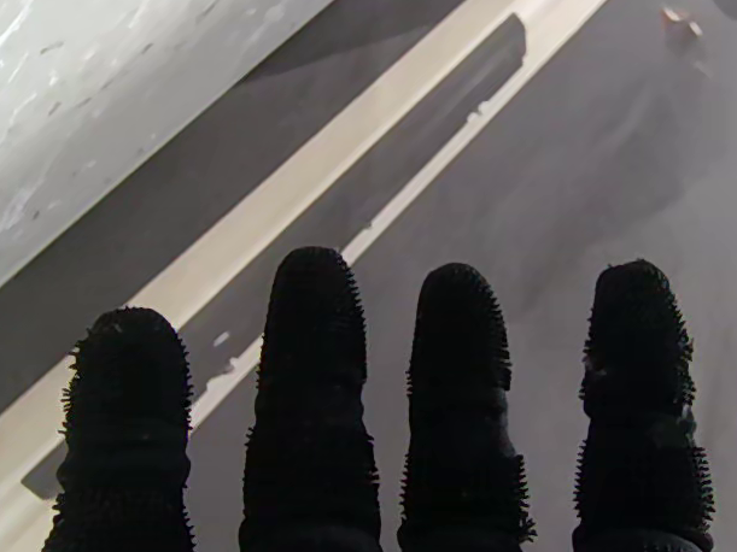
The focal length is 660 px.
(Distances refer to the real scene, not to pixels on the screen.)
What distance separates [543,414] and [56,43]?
1.560 feet

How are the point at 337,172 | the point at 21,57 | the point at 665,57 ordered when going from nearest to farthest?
the point at 21,57 < the point at 337,172 < the point at 665,57

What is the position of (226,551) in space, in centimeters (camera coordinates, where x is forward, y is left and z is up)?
(50.5, 10.2, -20.3)

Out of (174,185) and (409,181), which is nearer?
(174,185)

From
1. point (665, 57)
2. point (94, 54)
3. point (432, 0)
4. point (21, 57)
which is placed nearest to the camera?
point (21, 57)

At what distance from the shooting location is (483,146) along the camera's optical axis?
0.641m

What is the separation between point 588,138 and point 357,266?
0.294 meters

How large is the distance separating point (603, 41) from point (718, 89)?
6.36 inches

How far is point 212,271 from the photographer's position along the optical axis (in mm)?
543

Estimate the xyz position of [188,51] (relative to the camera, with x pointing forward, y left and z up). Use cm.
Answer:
(44.5, 11.3, 14.5)

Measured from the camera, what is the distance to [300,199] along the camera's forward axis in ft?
1.898

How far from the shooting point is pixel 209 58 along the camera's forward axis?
1.581ft

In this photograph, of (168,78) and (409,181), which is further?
(409,181)

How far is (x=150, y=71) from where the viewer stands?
1.389ft

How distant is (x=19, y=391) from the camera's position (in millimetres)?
479

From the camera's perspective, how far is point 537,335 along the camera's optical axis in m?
0.615

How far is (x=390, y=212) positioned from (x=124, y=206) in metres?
0.216

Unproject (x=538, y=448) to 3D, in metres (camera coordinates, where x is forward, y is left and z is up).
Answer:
(0.592, -0.157, -0.159)

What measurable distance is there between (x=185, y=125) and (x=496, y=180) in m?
0.284

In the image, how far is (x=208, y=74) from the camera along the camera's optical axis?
506mm

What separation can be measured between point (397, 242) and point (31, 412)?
30.4cm

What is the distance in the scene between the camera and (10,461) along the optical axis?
0.465 metres

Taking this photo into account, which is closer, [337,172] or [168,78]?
[168,78]
